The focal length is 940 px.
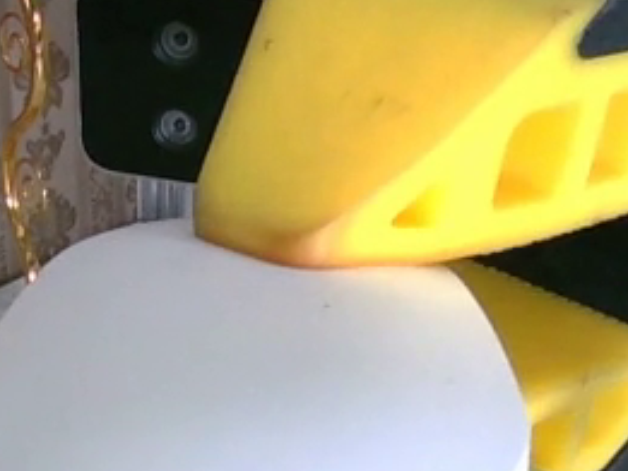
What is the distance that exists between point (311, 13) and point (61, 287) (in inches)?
1.44

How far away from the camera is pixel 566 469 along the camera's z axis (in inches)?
4.76

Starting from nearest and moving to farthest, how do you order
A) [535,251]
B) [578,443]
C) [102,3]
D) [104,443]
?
[104,443] < [578,443] < [535,251] < [102,3]

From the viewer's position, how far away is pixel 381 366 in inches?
2.73

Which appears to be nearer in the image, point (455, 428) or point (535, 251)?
point (455, 428)

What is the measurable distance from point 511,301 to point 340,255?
2.10 inches

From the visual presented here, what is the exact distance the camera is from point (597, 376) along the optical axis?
116mm

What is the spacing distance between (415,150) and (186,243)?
2.2 cm

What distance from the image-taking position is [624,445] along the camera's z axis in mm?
128

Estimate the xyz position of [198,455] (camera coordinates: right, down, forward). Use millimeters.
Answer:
(-7, 14, 59)

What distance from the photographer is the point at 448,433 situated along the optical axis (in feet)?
0.207

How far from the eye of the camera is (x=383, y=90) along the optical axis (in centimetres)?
8.6

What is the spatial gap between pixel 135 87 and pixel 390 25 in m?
0.103

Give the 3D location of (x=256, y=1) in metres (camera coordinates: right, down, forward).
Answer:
(-0.011, -0.043, 0.169)

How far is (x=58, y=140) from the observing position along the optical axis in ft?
2.624

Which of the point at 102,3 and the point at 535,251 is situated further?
the point at 102,3

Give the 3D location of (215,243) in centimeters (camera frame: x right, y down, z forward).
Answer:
(-0.9, 0.1, 8.7)

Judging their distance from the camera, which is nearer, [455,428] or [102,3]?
[455,428]

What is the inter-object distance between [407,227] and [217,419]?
3.0 centimetres

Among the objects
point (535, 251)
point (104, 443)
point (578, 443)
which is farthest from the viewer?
point (535, 251)

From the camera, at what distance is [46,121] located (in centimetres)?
77.8

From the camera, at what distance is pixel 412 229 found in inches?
3.35
